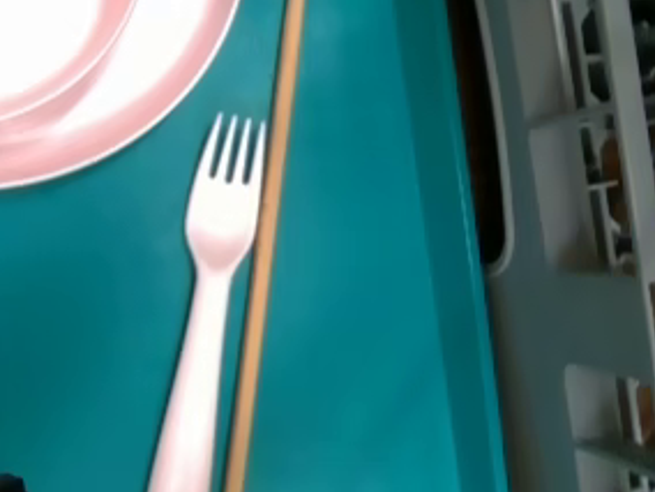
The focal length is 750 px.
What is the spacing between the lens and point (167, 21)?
26.8 centimetres

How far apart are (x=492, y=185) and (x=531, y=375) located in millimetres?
75

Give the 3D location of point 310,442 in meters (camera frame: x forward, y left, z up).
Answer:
(0.290, 0.006, -0.076)

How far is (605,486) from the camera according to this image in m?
0.255

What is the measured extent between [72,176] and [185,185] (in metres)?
0.038

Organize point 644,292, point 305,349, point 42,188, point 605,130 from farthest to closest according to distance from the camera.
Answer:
point 305,349 > point 42,188 > point 605,130 > point 644,292

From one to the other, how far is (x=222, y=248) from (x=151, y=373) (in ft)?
0.168

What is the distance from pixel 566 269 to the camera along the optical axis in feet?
0.827

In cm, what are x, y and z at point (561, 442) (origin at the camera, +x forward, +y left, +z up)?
(26.7, -8.6, -7.2)

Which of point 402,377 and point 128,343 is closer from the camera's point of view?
point 128,343

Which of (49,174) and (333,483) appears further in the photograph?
(333,483)

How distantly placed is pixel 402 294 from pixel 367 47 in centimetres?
9.8

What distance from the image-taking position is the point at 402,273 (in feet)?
0.983

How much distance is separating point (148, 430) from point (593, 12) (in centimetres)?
21.2

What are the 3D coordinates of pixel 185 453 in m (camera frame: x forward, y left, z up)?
(0.270, 0.050, -0.074)

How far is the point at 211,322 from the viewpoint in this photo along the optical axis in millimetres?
271

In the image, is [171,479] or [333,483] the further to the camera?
[333,483]

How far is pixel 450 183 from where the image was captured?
293 millimetres

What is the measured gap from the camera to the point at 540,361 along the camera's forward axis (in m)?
0.272

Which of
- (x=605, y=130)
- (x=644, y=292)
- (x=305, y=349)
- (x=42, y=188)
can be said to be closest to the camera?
(x=644, y=292)

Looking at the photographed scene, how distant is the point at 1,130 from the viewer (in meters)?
0.258

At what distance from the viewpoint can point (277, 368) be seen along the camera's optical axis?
0.938ft

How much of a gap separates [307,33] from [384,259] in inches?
3.61
